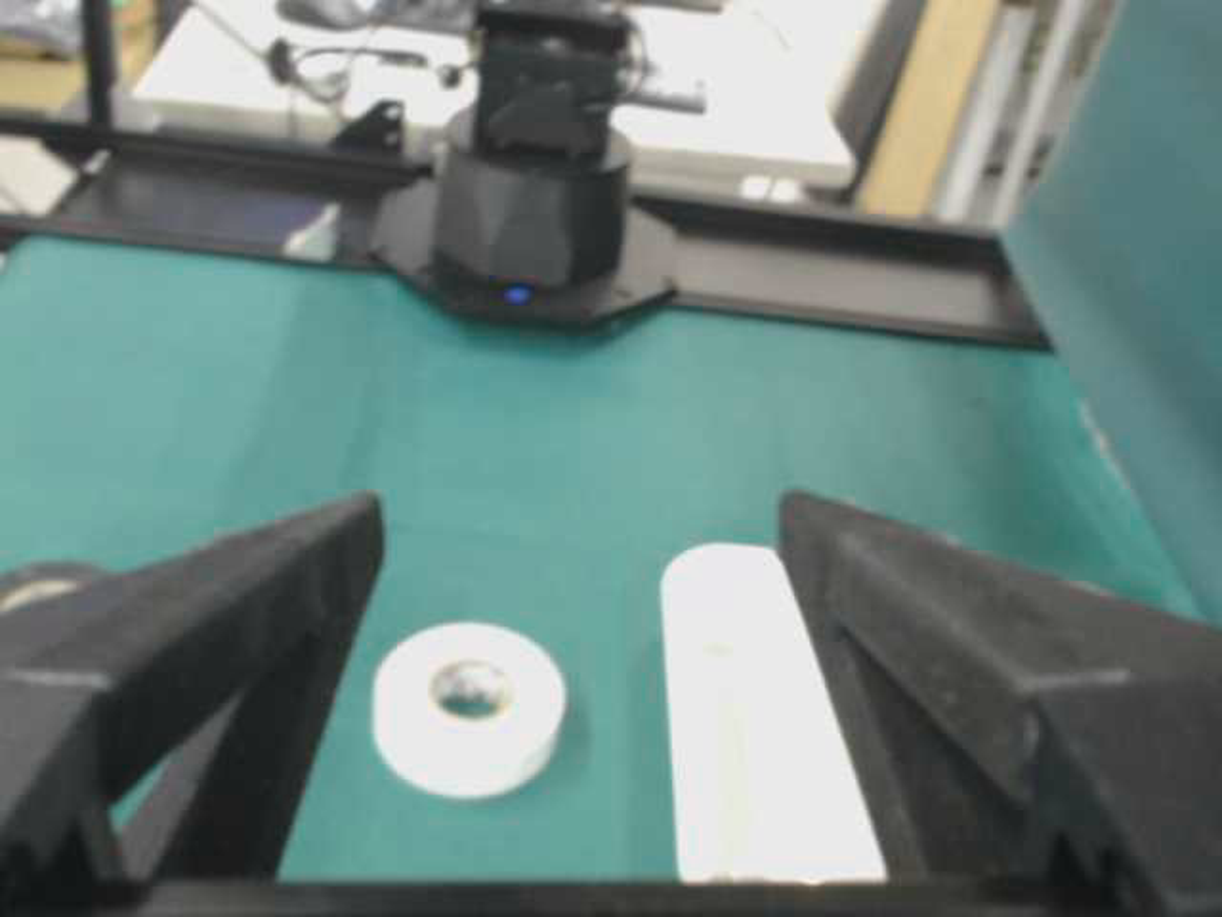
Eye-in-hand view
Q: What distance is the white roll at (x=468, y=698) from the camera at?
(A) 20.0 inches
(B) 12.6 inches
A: A
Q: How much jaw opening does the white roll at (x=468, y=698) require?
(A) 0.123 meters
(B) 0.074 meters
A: B
